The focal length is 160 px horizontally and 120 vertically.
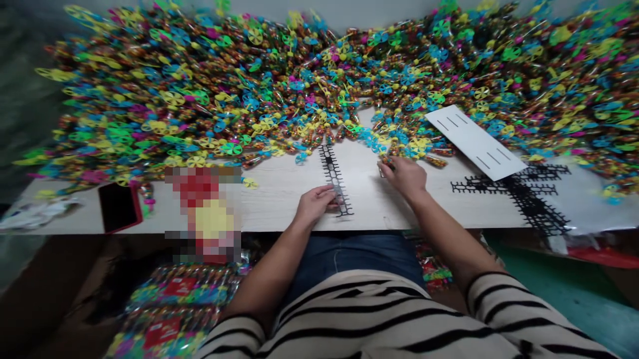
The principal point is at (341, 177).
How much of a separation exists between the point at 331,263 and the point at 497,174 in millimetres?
506

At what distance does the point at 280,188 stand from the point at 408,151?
0.382 meters

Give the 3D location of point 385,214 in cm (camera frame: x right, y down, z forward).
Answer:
(10.8, 12.0, 39.1)

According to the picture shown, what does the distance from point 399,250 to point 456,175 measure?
311mm

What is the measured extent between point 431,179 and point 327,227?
0.324 meters

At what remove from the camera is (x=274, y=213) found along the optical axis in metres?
0.400

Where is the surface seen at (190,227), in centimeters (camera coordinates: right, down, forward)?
(-36.0, 15.8, 37.9)

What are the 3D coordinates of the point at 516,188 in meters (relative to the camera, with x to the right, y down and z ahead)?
(0.484, 0.039, 0.437)

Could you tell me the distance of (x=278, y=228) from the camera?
15.62 inches

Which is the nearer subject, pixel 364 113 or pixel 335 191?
pixel 335 191

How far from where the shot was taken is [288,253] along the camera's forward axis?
10.94 inches

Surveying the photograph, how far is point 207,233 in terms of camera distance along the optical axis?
391 mm

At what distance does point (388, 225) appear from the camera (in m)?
0.383

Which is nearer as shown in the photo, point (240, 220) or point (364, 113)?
point (240, 220)

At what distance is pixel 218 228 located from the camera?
401 millimetres

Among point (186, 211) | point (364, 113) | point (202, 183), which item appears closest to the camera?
point (202, 183)

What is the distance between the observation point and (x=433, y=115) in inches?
18.60

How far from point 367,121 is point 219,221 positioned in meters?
0.555

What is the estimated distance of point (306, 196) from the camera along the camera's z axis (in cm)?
33.4

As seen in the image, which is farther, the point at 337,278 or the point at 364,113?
the point at 364,113

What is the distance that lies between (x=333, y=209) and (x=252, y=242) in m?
0.516

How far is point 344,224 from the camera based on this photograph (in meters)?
0.382

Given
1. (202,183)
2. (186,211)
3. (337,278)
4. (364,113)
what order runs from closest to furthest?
(202,183) → (337,278) → (186,211) → (364,113)
